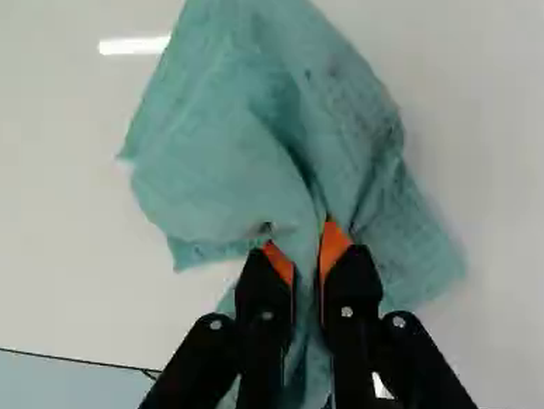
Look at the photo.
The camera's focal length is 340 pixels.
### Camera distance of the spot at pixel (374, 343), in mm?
Maybe 121 millimeters.

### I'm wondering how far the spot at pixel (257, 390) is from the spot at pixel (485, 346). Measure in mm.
They're about 156 millimeters apart.

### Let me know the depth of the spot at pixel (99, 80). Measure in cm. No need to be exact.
Somewhere near 26 centimeters.

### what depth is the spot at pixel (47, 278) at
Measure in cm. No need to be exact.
The camera is 29 centimeters from the spot at pixel (47, 278).

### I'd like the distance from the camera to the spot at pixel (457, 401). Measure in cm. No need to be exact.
About 10 centimeters from the camera.

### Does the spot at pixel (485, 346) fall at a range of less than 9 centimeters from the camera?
no

